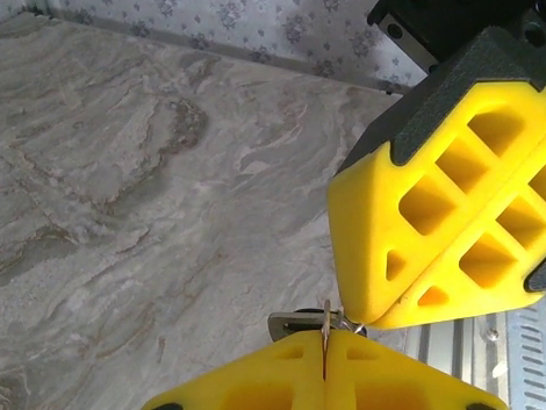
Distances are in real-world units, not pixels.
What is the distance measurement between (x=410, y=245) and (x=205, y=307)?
13.49 inches

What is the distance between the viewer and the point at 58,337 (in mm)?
395

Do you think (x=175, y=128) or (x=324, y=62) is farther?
(x=324, y=62)

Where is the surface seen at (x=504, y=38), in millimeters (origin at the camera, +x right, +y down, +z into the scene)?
(50, -36, 93)

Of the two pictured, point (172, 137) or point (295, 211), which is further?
point (172, 137)

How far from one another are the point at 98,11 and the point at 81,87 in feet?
0.933

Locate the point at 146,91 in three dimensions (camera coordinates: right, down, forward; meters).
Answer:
(-0.175, -0.160, 0.650)

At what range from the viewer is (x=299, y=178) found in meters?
0.536

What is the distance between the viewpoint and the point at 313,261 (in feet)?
1.487

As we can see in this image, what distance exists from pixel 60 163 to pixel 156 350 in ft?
0.884

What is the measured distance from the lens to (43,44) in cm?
72.9

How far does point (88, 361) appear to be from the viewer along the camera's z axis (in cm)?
38.1

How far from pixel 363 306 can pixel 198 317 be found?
33.0cm

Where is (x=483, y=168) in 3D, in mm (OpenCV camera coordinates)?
(46, -8, 95)

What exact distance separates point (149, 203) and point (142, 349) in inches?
6.55

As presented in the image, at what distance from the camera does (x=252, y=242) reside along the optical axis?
469 millimetres

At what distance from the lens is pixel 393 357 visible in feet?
0.253

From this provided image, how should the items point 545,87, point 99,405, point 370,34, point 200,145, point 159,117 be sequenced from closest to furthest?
1. point 545,87
2. point 99,405
3. point 200,145
4. point 159,117
5. point 370,34

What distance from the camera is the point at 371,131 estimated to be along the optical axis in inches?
4.77

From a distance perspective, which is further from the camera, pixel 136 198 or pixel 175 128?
pixel 175 128

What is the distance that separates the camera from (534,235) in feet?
0.322

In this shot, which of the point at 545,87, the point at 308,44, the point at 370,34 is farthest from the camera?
the point at 308,44

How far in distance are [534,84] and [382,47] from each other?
668mm
